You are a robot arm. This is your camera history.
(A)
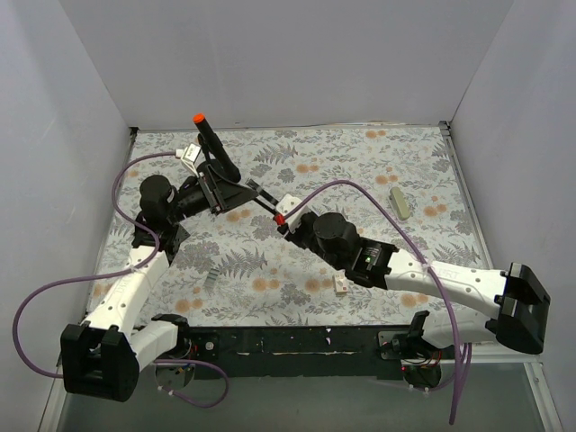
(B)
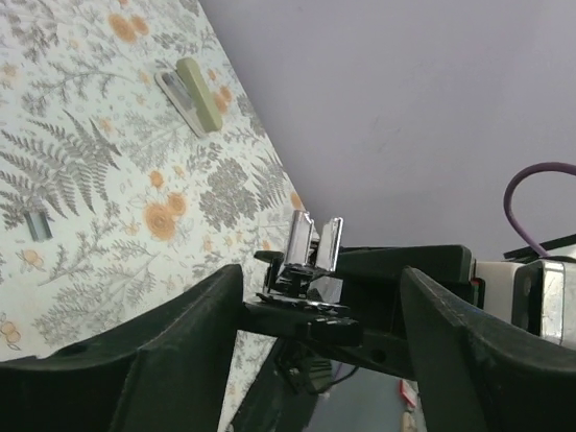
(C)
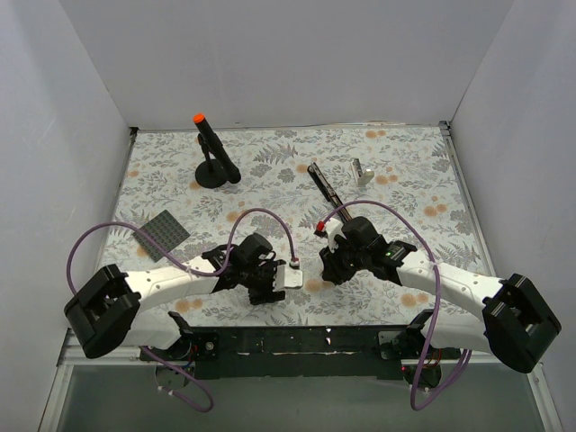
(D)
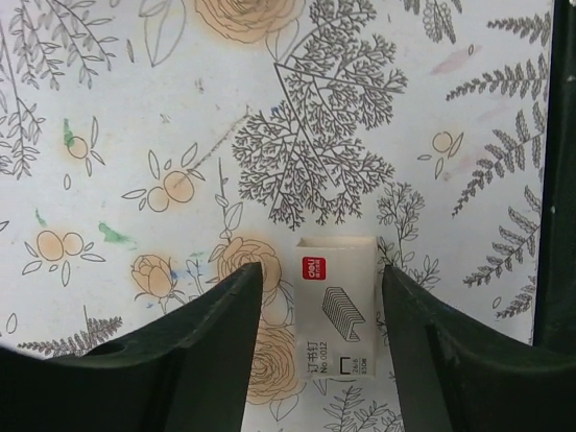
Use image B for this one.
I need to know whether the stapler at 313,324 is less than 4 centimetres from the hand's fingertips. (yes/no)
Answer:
yes
